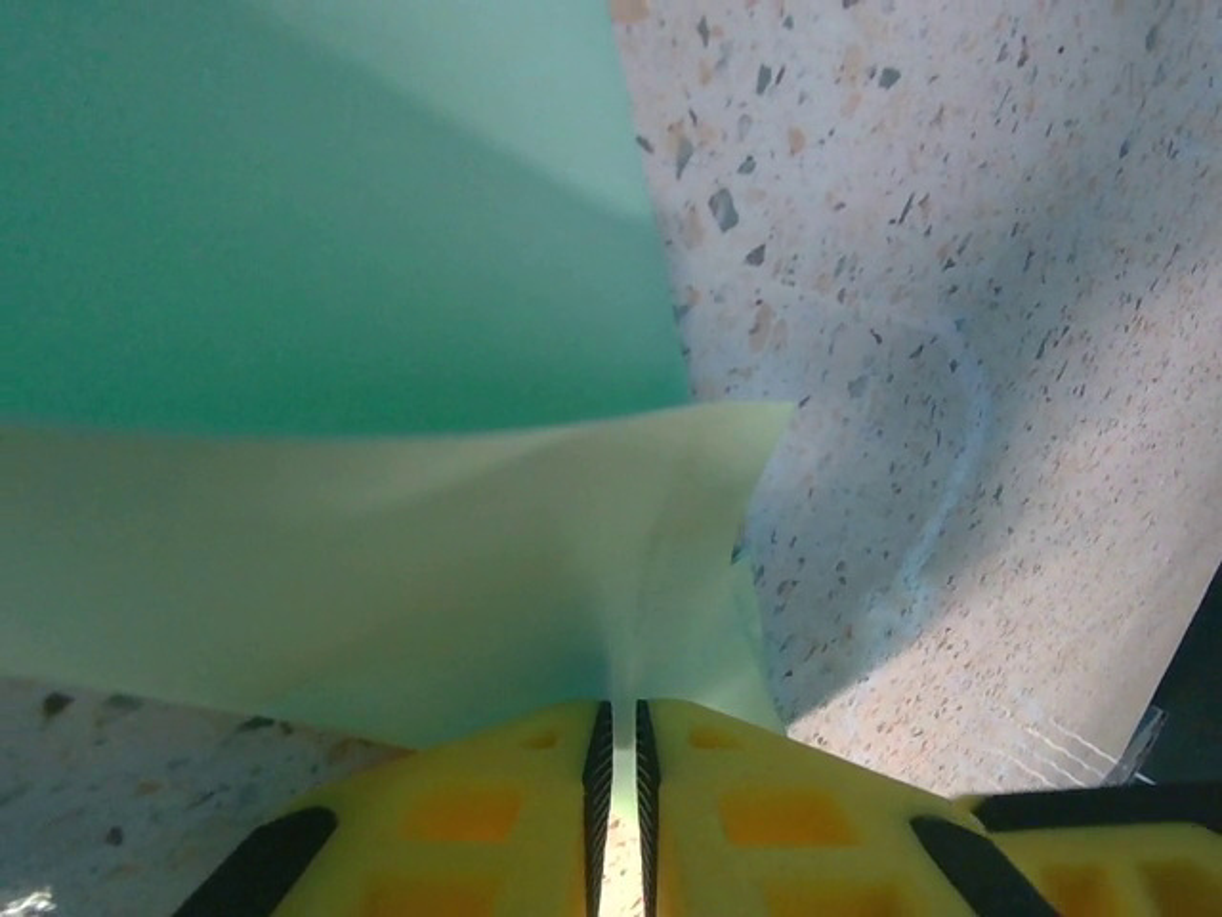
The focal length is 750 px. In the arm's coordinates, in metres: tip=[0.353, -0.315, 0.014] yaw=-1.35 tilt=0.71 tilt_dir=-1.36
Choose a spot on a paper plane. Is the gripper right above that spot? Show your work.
Paper plane: pixel (382, 556)
Going straight down, the gripper lands at: (608, 719)
Gap right in the picture ~ -0.025 m
Gap up in the picture ~ 0.035 m
Picture right, in the arm's axes = (cos(yaw), sin(yaw)) = (cos(-1.35), sin(-1.35)) = (0.219, -0.976)
Picture up, in the arm's axes = (-sin(yaw), cos(yaw)) = (0.976, 0.219)
Move = gap right * picture right + gap up * picture up = -0.025 * (0.219, -0.976) + 0.035 * (0.976, 0.219) = (0.029, 0.032) m
Target = tip + move = (0.353, -0.315) + (0.029, 0.032) = (0.382, -0.283) m
Distance to move = sqrt(0.029**2 + 0.032**2) = 0.043 m
Lined up (within 0.02 m)? 0.043 >= 0.02, so no
